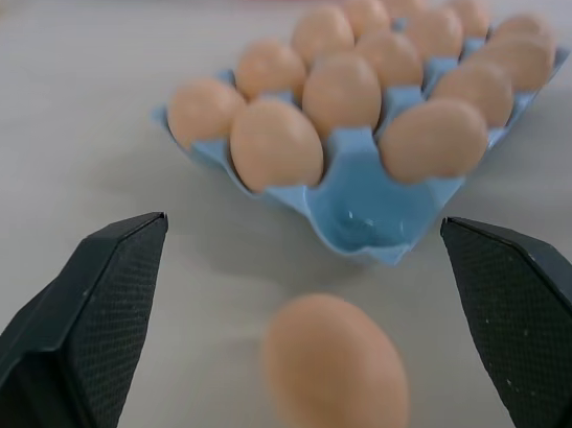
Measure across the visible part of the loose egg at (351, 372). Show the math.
Physical span ≈ 3.9 cm
Edge pixels: (264, 372), (405, 372)
Span in the image = 405 - 264 = 141 px
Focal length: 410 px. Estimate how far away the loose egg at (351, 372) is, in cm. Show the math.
Distance from the camera = focal length · physical span / span in the image = 410 · 3.9 / 141 = 11.3 cm
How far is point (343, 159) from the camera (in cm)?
17.7
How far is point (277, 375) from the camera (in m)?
0.114
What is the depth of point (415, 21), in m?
0.256
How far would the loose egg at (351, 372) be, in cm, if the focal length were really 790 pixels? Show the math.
Distance from the camera = focal length · physical span / span in the image = 790 · 3.9 / 141 = 21.9 cm
